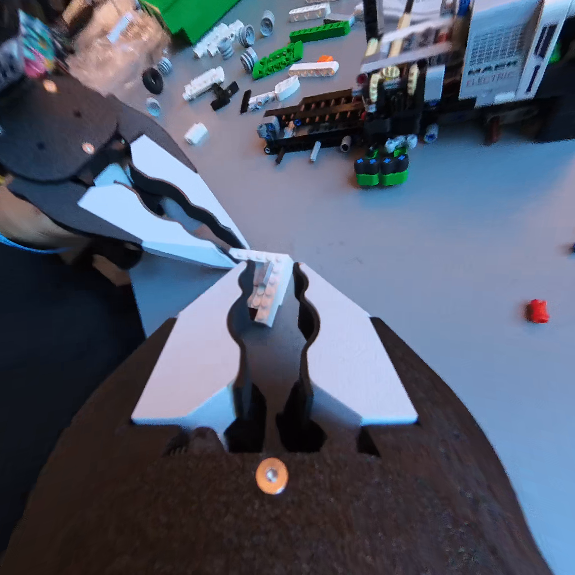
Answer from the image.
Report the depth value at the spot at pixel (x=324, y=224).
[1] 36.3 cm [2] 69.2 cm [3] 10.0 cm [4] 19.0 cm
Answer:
[4]
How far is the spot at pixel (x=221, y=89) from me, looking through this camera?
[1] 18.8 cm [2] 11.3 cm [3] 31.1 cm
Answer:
[3]
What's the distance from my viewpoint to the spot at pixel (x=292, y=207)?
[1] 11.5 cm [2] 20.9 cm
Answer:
[2]
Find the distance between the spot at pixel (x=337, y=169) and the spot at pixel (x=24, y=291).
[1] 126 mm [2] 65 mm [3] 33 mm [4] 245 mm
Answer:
[4]
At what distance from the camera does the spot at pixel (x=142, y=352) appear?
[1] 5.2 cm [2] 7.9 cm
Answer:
[2]
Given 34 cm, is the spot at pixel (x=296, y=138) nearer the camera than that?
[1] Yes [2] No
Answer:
[1]
